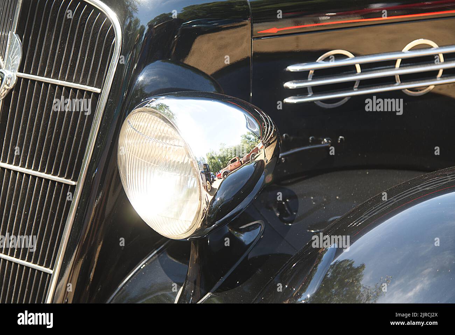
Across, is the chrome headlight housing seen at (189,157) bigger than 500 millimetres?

No.

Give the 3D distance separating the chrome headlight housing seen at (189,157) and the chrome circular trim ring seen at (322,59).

Approximately 406 millimetres.

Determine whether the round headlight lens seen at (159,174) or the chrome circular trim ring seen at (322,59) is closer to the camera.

The round headlight lens.

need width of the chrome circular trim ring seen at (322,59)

Approximately 118 millimetres.

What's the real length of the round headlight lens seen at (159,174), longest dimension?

Approximately 219 millimetres.

